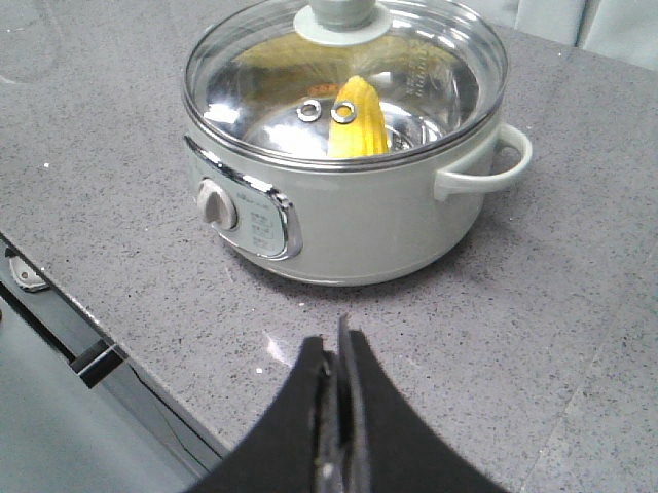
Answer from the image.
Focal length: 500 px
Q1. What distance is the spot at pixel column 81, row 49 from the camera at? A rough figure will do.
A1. 700 mm

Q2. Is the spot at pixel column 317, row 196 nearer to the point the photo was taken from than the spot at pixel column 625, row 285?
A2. yes

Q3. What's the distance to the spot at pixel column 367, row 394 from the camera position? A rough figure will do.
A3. 85 mm

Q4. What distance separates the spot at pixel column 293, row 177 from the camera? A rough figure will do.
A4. 309 mm

